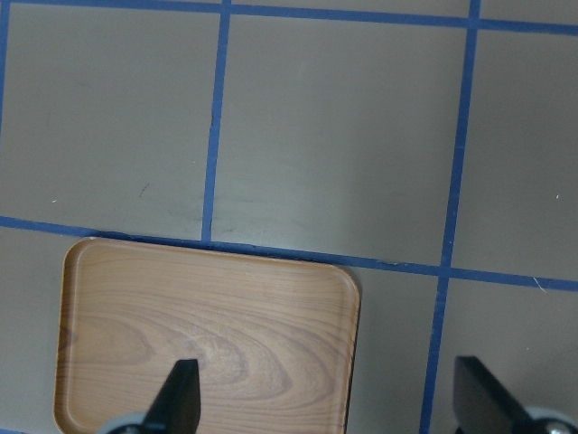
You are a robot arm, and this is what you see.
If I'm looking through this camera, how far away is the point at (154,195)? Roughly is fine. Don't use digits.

Forty-four centimetres

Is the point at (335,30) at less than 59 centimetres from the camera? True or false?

True

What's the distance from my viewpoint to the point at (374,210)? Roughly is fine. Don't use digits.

Forty-two centimetres

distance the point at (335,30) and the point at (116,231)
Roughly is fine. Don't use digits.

Thirty-one centimetres

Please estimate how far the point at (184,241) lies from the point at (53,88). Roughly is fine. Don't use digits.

Twenty-two centimetres

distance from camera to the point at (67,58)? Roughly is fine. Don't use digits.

Forty-four centimetres

